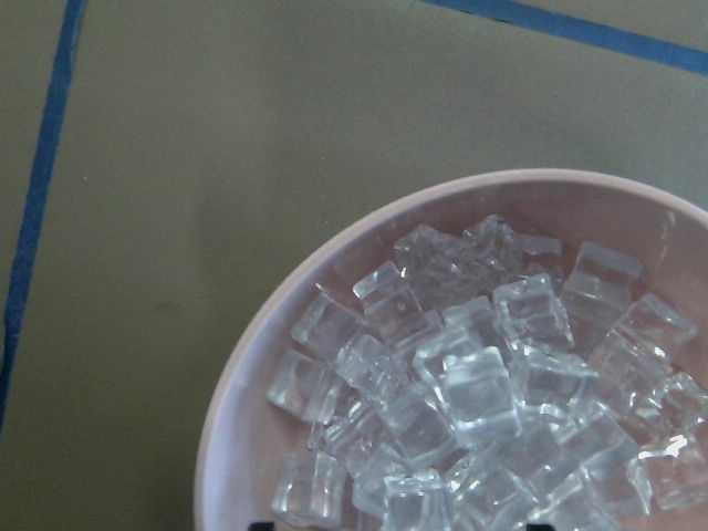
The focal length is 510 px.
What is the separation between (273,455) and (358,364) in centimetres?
5.3

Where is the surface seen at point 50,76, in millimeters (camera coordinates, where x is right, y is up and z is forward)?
(-141, 87, 236)

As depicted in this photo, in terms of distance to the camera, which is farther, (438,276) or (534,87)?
(534,87)

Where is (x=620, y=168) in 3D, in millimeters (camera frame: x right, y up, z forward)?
(125, 45, 242)

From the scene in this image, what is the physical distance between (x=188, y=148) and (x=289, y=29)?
0.072m

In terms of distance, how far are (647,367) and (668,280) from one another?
37mm

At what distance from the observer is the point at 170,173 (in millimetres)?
240

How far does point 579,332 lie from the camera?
198mm

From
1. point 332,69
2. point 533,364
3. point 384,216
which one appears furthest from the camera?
point 332,69

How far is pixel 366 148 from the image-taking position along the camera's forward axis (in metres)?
0.240

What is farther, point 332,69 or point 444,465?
point 332,69

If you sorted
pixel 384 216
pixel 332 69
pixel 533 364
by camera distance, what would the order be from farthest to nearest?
pixel 332 69
pixel 533 364
pixel 384 216

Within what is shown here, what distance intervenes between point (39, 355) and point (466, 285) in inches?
8.04

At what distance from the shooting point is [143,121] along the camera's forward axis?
9.36 inches

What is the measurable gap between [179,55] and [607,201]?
193mm

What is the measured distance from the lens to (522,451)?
7.52 inches

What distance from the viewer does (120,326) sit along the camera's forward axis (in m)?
0.245

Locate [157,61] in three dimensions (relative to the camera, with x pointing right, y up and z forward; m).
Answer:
(-0.091, 0.093, 0.236)

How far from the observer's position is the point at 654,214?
6.10 inches

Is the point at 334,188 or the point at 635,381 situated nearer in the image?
the point at 635,381

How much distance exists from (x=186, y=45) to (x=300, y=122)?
63mm

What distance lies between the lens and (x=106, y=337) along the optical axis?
0.246 meters

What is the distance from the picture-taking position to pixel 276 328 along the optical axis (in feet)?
0.556
